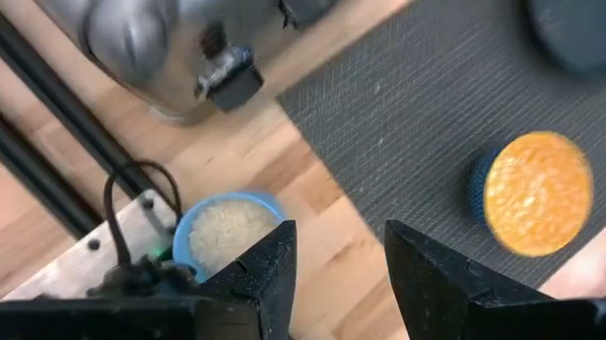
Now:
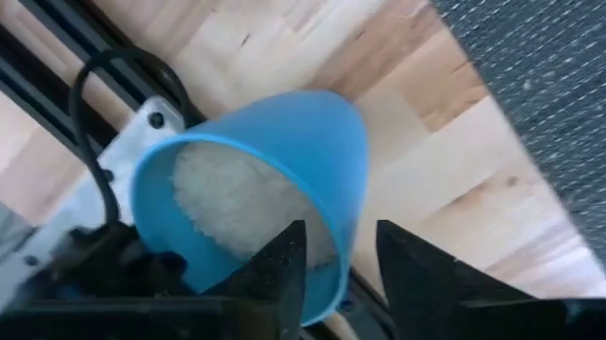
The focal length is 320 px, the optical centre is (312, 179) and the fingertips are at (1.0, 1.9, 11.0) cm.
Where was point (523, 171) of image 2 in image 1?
[367, 237]
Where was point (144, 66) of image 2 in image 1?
[143, 172]
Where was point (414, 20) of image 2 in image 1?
[303, 157]
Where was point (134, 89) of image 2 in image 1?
[136, 185]
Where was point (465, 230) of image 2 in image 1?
[342, 276]
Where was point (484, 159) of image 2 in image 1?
[346, 230]
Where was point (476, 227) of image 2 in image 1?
[348, 274]
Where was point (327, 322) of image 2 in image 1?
out of view
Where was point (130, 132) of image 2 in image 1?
[125, 212]
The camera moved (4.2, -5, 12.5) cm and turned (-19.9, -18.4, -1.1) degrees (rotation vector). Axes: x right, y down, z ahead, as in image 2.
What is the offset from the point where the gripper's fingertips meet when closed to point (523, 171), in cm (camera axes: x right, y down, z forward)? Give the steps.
In image 1: (367, 237)
Lens distortion: small
With the camera's turn undone = (367, 237) rotated by (19.9, 18.4, 1.1) degrees = (484, 126)
Disparity in y = 126 − 171 = -45 px
Pixels from centre = 126 − 179 = -53 px
Depth = (focal length × move down − pixels from centre × move ahead) / disparity = (320 × (-5) − (-53) × 12.5) / (-45) = (-1600 − (-662.5)) / (-45) = -937.5 / (-45) = 20.8 cm
Right of the camera ≈ 13.9 cm
Down from the camera ≈ -0.5 cm
Offset = (right, down, depth) − fingertips = (13.9, -0.5, 20.8) − (1.0, 1.9, 11.0) = (12.9, -2.4, 9.8) cm
Between the fingers? no
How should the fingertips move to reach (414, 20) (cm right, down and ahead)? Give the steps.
In image 1: (303, 157)
Lens distortion: small, but the point shifts too little to triangulate reliably
Depth ≈ 17.4 cm
Right of the camera = (x − centre x) × depth / focal length = (414 − 312) × 17.4 / 320 = 5.5 cm
Down from the camera = (y − centre y) × depth / focal length = (20 − 179) × 17.4 / 320 = -8.6 cm
Offset = (right, down, depth) − fingertips = (5.5, -8.6, 17.4) − (1.0, 1.9, 11.0) = (4.5, -10.5, 6.4) cm
Between the fingers? no
